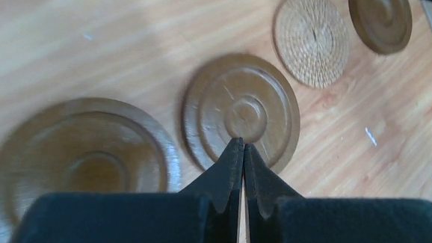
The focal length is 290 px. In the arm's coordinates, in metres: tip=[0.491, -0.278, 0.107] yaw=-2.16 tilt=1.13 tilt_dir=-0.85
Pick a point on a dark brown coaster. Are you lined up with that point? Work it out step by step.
Dark brown coaster: at (241, 112)
Where the gripper would land if it went straight down: (191, 150)
Gap right in the picture ≈ 0.040 m
Gap up in the picture ≈ 0.032 m
Picture right, in the arm's axes = (cos(yaw), sin(yaw)) = (cos(-2.16), sin(-2.16)) = (-0.556, -0.831)
Picture up, in the arm's axes = (-sin(yaw), cos(yaw)) = (0.831, -0.556)
Move = gap right × picture right + gap up × picture up = 0.040 × (-0.556, -0.831) + 0.032 × (0.831, -0.556) = (0.004, -0.051) m
Target = tip + move = (0.491, -0.278) + (0.004, -0.051) = (0.495, -0.329) m
Length of the move = √(0.004² + (-0.051)²) = 0.051 m
Lined up (within 0.02 m)? 0.051 ≥ 0.02, so no
